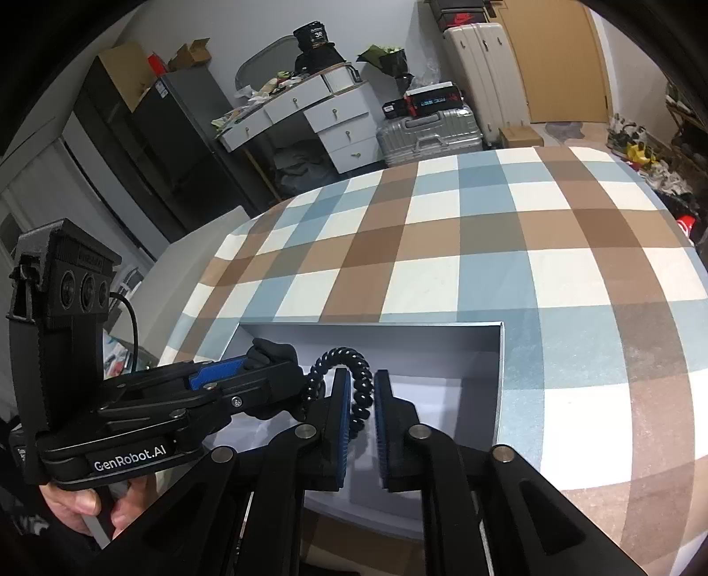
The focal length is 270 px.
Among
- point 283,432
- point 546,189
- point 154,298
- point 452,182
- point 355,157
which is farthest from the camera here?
point 355,157

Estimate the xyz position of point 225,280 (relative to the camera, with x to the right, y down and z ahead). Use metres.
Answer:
(-0.226, -0.044, 0.414)

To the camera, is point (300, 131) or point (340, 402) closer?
point (340, 402)

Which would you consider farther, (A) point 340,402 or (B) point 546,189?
(B) point 546,189

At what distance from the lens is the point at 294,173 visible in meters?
1.652

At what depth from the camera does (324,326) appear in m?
0.157

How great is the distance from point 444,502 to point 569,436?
121 mm

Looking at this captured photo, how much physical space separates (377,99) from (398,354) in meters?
1.838

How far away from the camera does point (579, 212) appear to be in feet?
0.660

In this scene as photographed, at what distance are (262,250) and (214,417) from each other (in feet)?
1.215

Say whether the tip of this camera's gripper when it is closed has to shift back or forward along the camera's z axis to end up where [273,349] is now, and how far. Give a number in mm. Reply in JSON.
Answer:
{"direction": "forward", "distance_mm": 20}

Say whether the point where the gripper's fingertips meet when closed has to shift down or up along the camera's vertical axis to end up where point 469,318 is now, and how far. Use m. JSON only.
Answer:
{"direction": "up", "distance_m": 0.028}

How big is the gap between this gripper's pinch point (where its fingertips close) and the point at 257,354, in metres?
0.068

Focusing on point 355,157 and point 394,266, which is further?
point 355,157

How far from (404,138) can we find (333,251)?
1046mm

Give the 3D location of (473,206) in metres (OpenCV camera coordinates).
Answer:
(0.125, -0.112, 0.272)

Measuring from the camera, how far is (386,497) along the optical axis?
0.440ft

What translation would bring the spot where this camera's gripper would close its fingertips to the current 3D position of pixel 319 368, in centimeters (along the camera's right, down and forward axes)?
(-2.4, -0.4, 1.5)

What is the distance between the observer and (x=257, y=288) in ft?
1.142

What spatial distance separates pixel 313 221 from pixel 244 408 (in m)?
0.347

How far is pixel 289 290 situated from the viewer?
311 millimetres

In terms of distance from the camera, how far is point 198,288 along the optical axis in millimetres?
416

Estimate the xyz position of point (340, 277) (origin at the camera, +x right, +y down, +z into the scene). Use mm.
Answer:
(-22, -31, 286)

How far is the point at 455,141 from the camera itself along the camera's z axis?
1.014 m

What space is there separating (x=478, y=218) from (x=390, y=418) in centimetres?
24.4

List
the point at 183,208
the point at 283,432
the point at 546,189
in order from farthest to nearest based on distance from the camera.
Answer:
the point at 183,208 > the point at 546,189 > the point at 283,432

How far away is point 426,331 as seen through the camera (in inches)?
5.16
